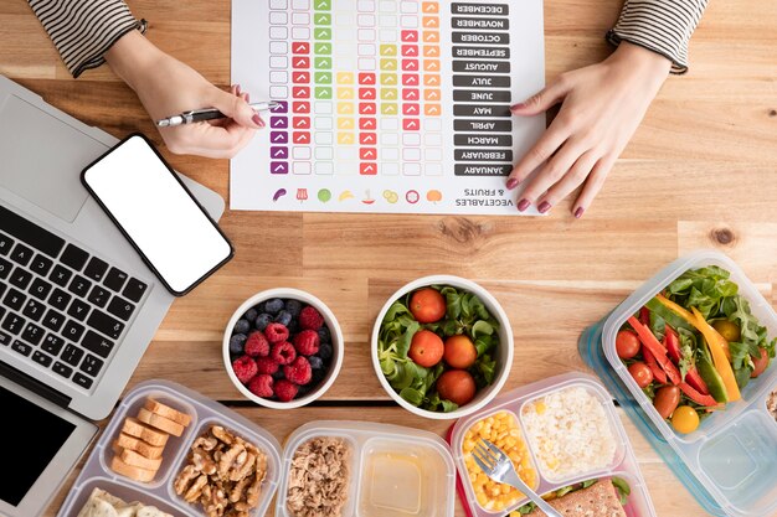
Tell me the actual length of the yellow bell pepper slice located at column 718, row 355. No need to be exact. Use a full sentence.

Physically, the yellow bell pepper slice located at column 718, row 355 is about 97mm in length.

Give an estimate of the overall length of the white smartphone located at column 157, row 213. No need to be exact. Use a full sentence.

The longest visible dimension of the white smartphone located at column 157, row 213 is 147mm.

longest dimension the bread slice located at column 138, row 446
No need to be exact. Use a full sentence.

The overall length of the bread slice located at column 138, row 446 works out to 42mm.

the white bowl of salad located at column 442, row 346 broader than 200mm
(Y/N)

N

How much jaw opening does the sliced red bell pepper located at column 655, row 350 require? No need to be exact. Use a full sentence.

The physical width of the sliced red bell pepper located at column 655, row 350 comes out to 13mm.

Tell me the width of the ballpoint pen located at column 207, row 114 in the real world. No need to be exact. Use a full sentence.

From the image, the width of the ballpoint pen located at column 207, row 114 is estimated at 10mm.

